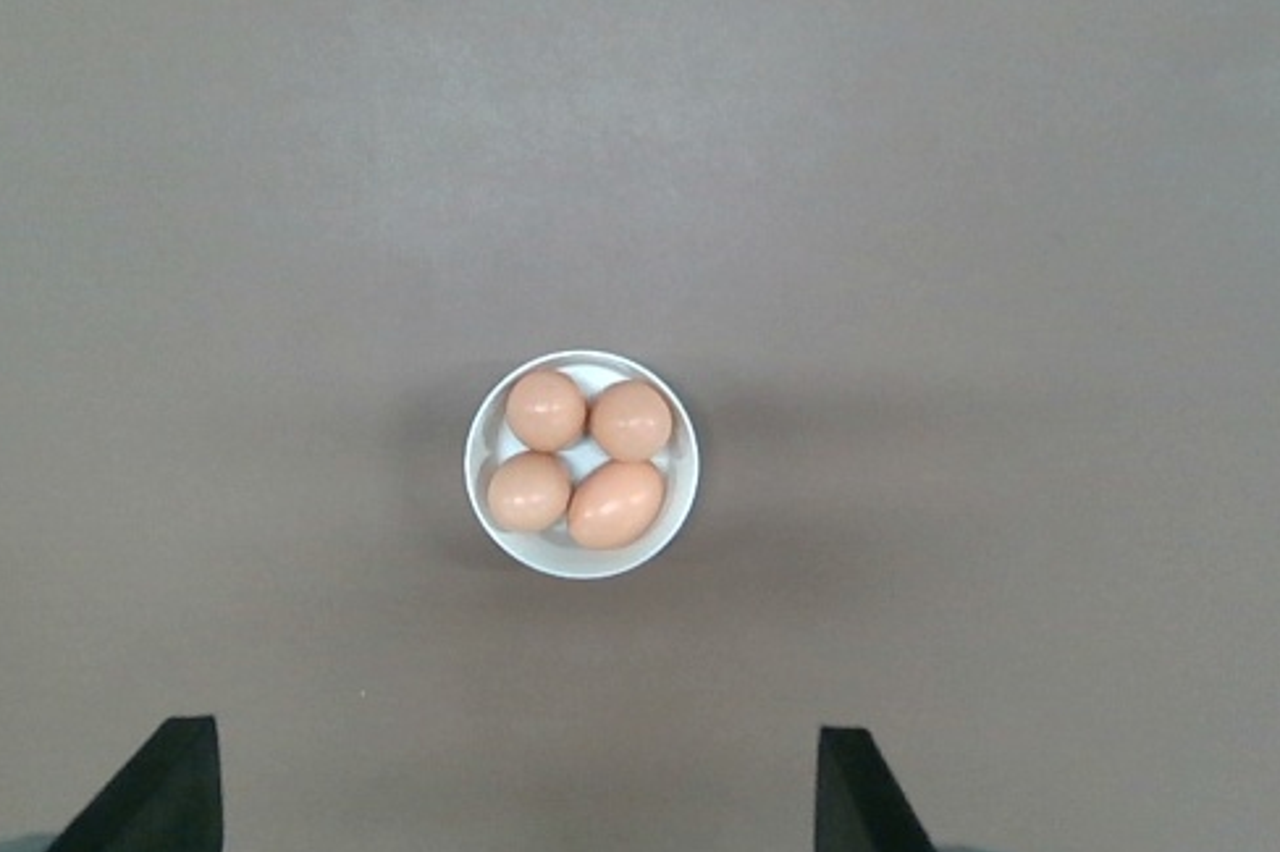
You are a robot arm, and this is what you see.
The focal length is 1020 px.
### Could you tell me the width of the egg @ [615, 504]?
About 0.039 m.

